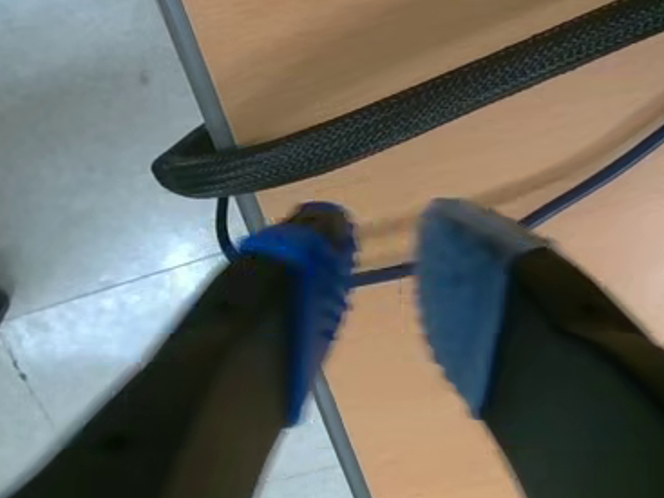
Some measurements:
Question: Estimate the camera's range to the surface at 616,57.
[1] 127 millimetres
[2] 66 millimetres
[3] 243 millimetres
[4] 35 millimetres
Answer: [3]

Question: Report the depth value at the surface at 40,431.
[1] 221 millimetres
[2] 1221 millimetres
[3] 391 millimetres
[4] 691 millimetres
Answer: [2]

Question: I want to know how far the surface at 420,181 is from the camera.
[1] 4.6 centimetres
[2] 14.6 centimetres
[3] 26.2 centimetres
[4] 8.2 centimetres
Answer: [3]

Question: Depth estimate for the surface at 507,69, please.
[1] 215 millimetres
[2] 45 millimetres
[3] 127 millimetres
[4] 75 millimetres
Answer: [1]

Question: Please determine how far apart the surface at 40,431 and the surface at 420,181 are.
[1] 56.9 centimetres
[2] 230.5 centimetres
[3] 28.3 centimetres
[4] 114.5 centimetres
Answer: [4]

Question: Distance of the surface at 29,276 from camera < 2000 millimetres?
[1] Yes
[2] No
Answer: [1]

